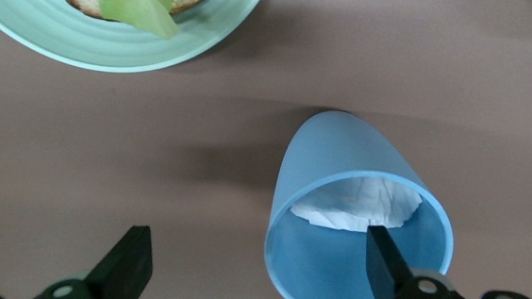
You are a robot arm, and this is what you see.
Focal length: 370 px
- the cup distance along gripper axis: 2.4 cm
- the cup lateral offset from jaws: right: 2.7 cm
